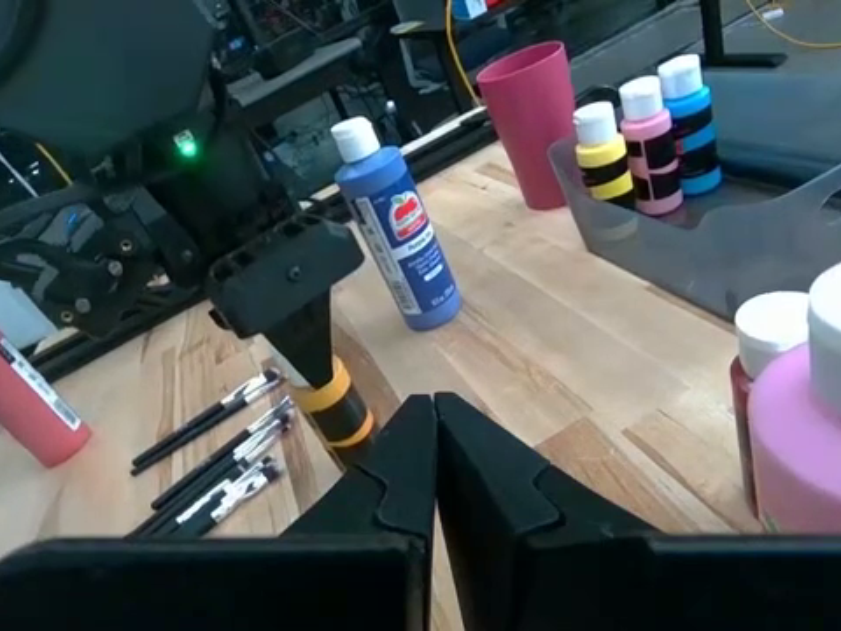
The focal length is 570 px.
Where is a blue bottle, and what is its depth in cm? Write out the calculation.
Location: (372, 176)
Edge pixels: (347, 119), (440, 325)
Apparent size = √((440 − 347)² + (325 − 119)²) = 226 px
Actual size ≈ 16.7 cm
Depth = focal length × actual size / apparent size = 570 × 16.7 / 226 = 42.1 cm
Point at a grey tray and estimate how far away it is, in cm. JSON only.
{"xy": [824, 198], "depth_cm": 27.0}
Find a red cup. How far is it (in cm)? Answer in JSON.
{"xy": [524, 85], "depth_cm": 46.3}
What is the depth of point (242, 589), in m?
0.035
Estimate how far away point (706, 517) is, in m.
0.243
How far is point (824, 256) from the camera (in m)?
0.290
